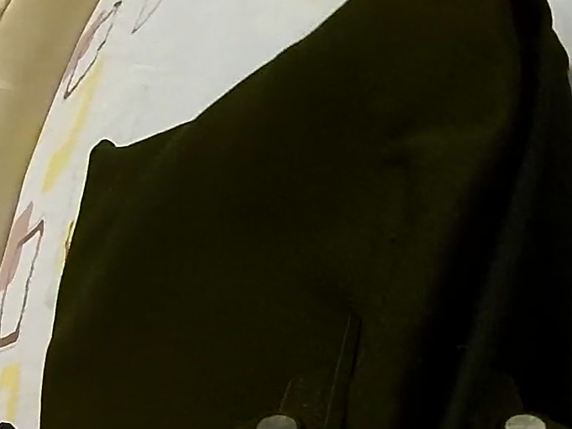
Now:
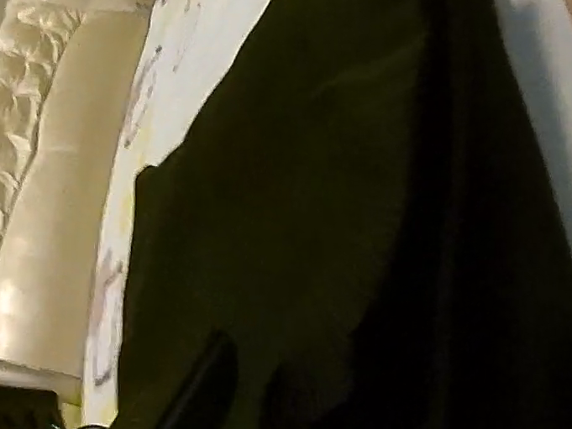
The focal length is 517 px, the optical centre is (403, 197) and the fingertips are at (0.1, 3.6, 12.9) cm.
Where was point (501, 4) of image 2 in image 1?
out of view
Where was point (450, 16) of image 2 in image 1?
[538, 87]
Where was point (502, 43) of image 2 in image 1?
out of view
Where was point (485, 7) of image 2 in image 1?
[568, 85]
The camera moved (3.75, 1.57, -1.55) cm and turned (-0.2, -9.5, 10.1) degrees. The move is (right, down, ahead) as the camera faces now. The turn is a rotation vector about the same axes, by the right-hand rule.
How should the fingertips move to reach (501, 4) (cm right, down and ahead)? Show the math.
Match in image 1: out of view, so can't triangulate
Depth ≈ 15.8 cm
Right of the camera ≈ 3.2 cm
Down from the camera ≈ -6.3 cm
From the fingertips = (right, down, depth) − fingertips = (3.2, -6.3, 15.8) − (0.1, 3.6, 12.9) = (3.1, -9.9, 2.9) cm
Between the fingers? no
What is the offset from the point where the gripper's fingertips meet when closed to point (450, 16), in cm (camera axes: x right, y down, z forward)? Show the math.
Match in image 1: (538, 87)
Lens distortion: small
With the camera's turn undone = (538, 87) rotated by (0.2, 9.5, -10.1) degrees = (611, 48)
Parallax in x = 611 − 450 = 161 px
Pixels from centre = 611 − 403 = 208 px
Depth = (focal length × move right − pixels from centre × move ahead) ÷ parallax = (517 × 3.75 − 208 × (-1.55)) ÷ 161 = (1938.75 − (-322.4)) ÷ 161 = 2261.15 ÷ 161 = 14.0 cm
Right of the camera ≈ 1.3 cm
Down from the camera ≈ -5.1 cm
From the fingertips = (right, down, depth) − fingertips = (1.3, -5.1, 14.0) − (0.1, 3.6, 12.9) = (1.2, -8.7, 1.1) cm
Between the fingers? no
